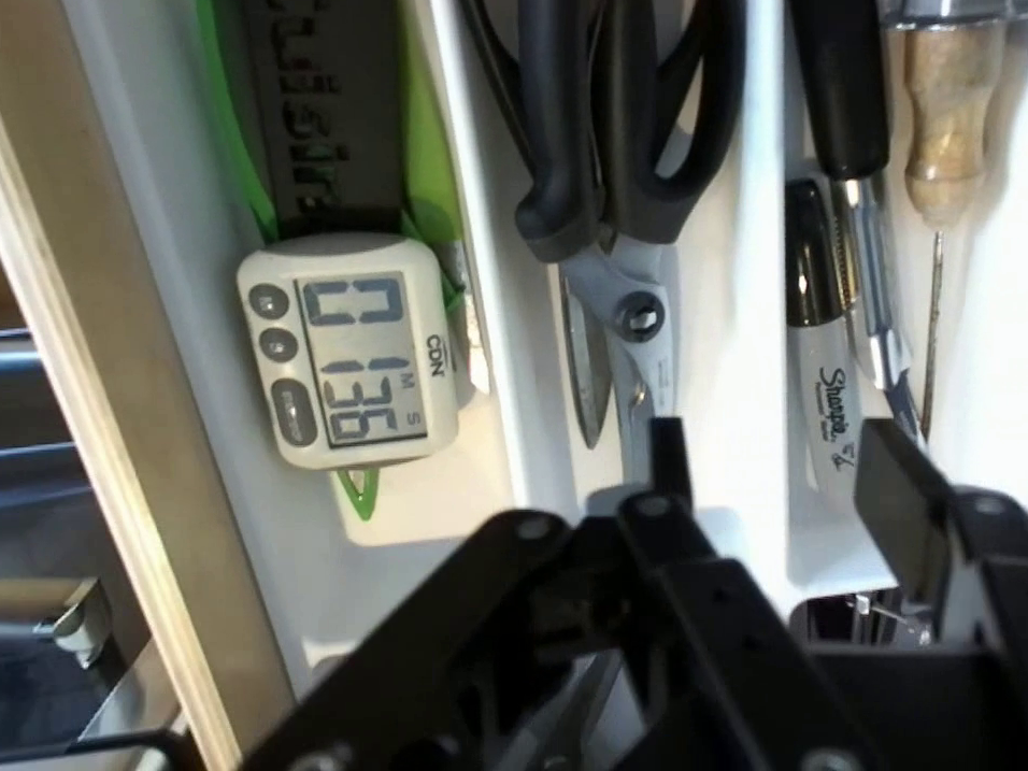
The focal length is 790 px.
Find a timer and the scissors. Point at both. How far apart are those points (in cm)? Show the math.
Timer: pixel (337, 288), depth ≈ 25.6 cm
Scissors: pixel (590, 95), depth ≈ 23.4 cm
Offset in the image plane ≈ 9.9 cm
Depth offset = 25.6 − 23.4 = 2.2 cm
Distance = √(offset in the image plane² + depth offset²) = √(9.9² + 2.2²) = 10.1 cm
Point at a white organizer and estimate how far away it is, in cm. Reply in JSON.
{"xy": [337, 579], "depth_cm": 31.7}
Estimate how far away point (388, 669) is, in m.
0.09
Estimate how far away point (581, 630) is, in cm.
11.8
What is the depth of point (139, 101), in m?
0.22
